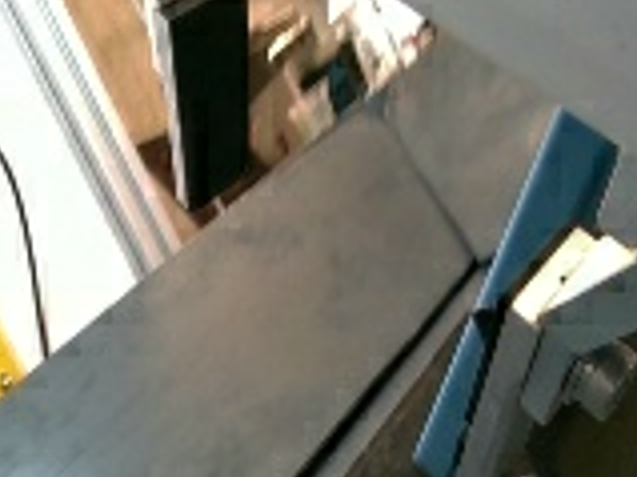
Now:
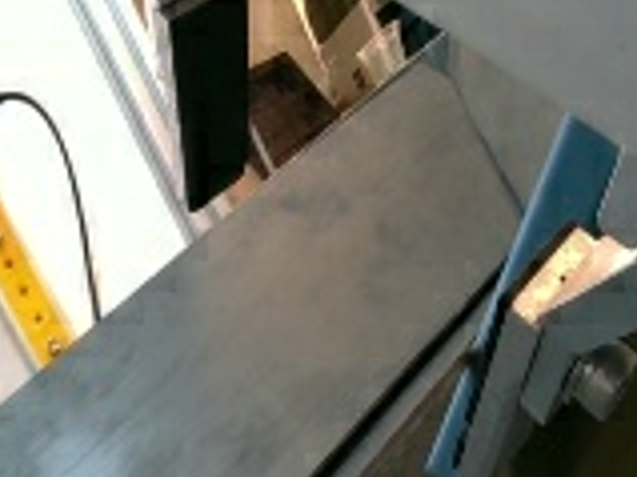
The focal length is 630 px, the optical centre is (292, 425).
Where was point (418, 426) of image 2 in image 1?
[402, 420]
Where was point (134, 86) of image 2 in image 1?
[82, 119]
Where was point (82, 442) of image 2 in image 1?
[43, 471]
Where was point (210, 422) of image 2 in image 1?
[177, 445]
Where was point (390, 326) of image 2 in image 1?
[350, 349]
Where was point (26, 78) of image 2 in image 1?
out of view
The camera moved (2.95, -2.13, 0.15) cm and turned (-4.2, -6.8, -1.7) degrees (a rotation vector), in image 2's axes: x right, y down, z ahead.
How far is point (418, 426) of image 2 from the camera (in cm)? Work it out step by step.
Match in image 1: (402, 420)
Lens distortion: small
Without the rotation = (402, 420) rotated by (4.2, 6.8, 1.7) degrees = (482, 377)
Parallax in x = 482 - 418 = 64 px
Pixels from centre = 482 - 292 = 190 px
Depth = (focal length * move right - pixels from centre * move ahead) / parallax = (630 * 2.95 - 190 * 0.15) / 64 = (1858.5 - 28.5) / 64 = 1830 / 64 = 28.6 cm
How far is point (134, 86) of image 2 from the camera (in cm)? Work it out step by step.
Match in image 1: (82, 119)
Lens distortion: small, but non-square pixels can throw off triangulation
Depth ≈ 57.3 cm
